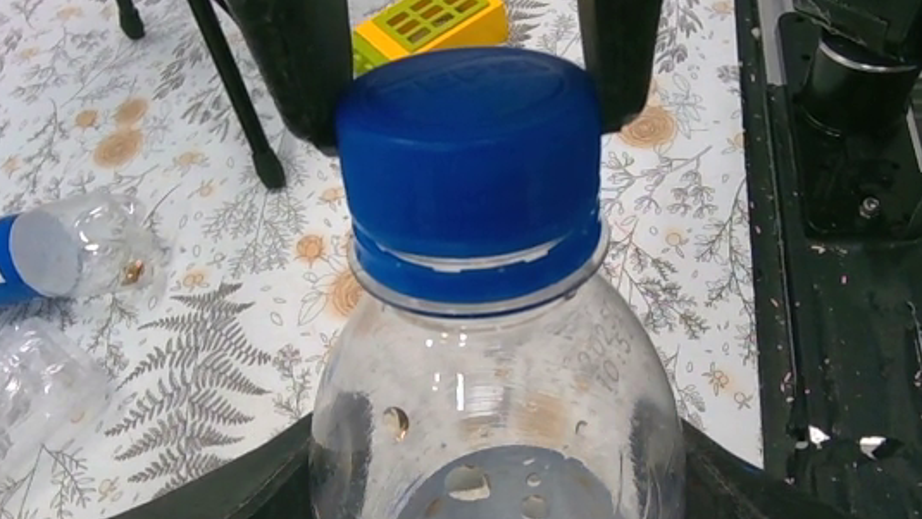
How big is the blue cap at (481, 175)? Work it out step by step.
True size ≈ 2.7 cm
Edges: (343, 175), (598, 175)
Apparent size = 598 - 343 = 255 px
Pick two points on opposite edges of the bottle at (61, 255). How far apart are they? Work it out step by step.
True size ≈ 6.1 cm
Edges: (53, 205), (69, 296)
Apparent size = √((69 - 53)² + (296 - 205)²) = 92 px
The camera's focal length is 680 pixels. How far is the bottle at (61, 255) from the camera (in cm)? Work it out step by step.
Depth = focal length × true size / apparent size = 680 × 6.1 / 92 = 45.1 cm
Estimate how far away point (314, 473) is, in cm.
10.6
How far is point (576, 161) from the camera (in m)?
0.070
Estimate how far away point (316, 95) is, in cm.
7.0
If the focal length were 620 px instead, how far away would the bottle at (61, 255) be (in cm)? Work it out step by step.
Depth = focal length × true size / apparent size = 620 × 6.1 / 92 = 41.1 cm
